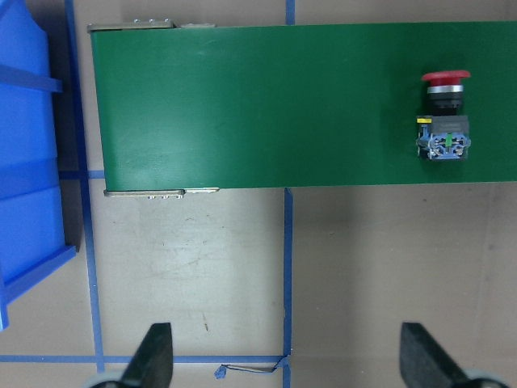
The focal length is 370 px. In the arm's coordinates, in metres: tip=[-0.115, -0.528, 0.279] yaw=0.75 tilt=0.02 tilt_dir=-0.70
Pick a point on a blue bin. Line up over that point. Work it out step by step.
Blue bin: pixel (33, 248)
Going straight down, the gripper lands at: (272, 212)
Gap right in the picture ≈ -0.247 m
Gap up in the picture ≈ -0.020 m
Picture right, in the arm's axes = (cos(yaw), sin(yaw)) = (cos(0.75), sin(0.75)) = (0.732, 0.682)
Picture up, in the arm's axes = (-sin(yaw), cos(yaw)) = (-0.682, 0.732)
Move = gap right · picture right + gap up · picture up = -0.247 · (0.732, 0.682) + (-0.020) · (-0.682, 0.732) = (-0.167, -0.183) m
Goal = tip + move = (-0.115, -0.528) + (-0.167, -0.183) = (-0.282, -0.711) m
Distance to move = √((-0.167)² + (-0.183)²) = 0.248 m
Lined up before moving (within 0.02 m)? 0.248 ≥ 0.02, so no
